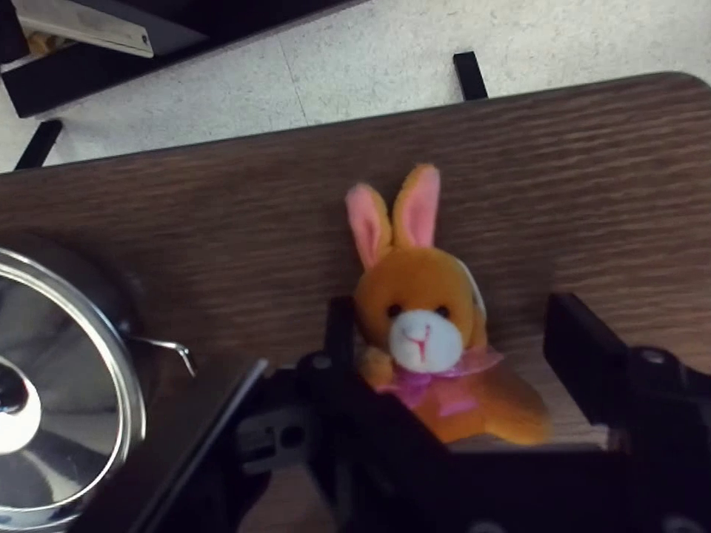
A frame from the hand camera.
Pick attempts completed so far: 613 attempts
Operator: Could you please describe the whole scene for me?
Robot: A small plush rabbit lies on a dark brown wooden tabletop, with black gripper parts in front of it. A shiny metal pot with a lid stands at the left, and a pale floor with some dark furniture can be seen beyond the table.
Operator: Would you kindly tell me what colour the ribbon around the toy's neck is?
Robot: The ribbon is pink.
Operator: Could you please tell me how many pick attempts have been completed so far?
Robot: So far, 613 pick attempts have been completed.
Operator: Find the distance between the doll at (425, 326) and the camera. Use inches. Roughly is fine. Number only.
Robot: 6
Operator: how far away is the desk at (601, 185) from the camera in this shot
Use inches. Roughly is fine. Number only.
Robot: 6
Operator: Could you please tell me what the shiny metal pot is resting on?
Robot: The brown wooden tabletop.
